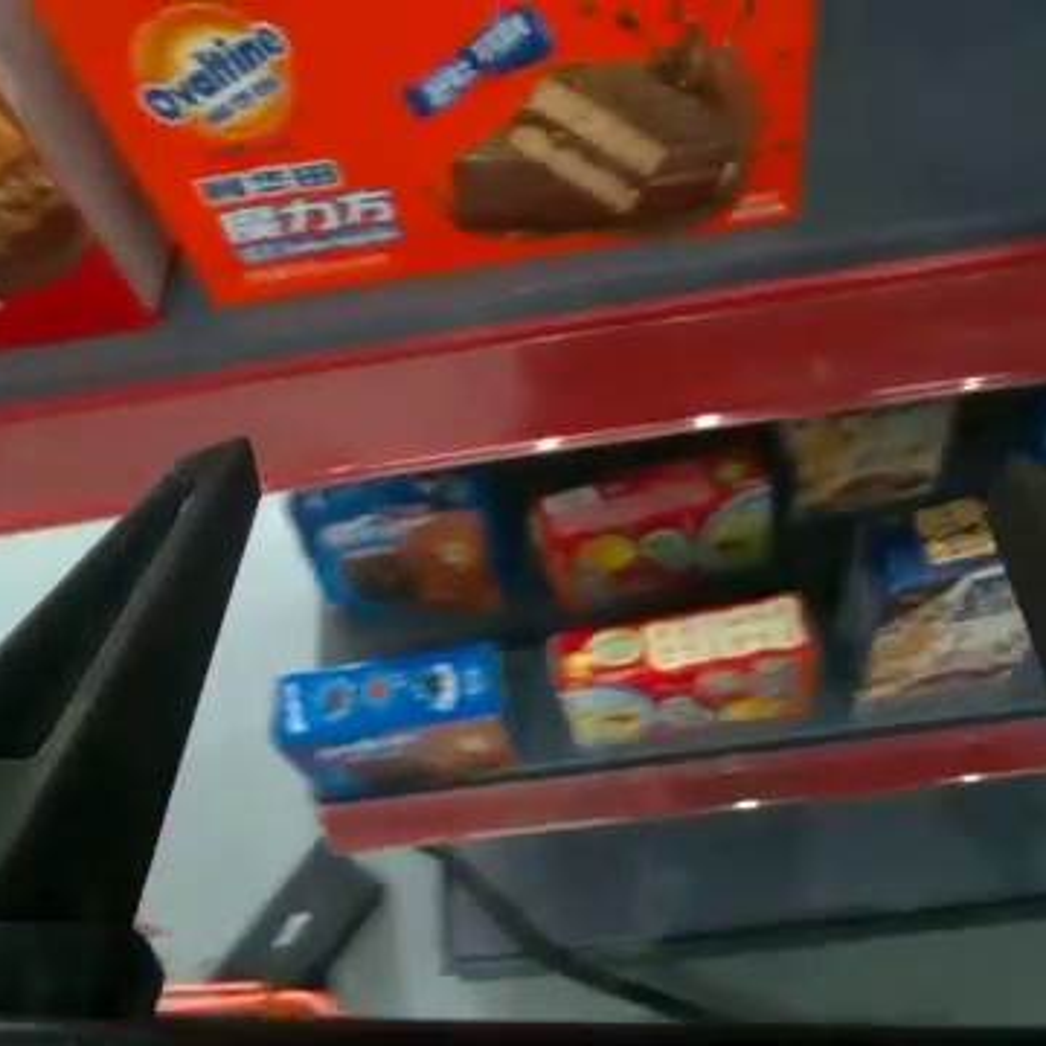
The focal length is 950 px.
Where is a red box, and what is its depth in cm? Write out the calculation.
Position in the image: (658, 678)
Endpoints: (559, 695), (814, 652)
Size in pixels = √((814 - 559)² + (695 - 652)²) = 259 px
Actual size ≈ 15.8 cm
Depth = focal length × actual size / size in pixels = 950 × 15.8 / 259 = 58.0 cm
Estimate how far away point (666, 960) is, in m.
1.024
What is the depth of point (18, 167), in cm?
25.7
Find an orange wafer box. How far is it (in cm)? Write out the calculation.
Position in the image: (367, 143)
Endpoints: (123, 151), (800, 151)
Size in pixels = 800 - 123 = 677 px
Actual size ≈ 19.1 cm
Depth = focal length × actual size / size in pixels = 950 × 19.1 / 677 = 26.8 cm
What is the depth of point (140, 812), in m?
0.095
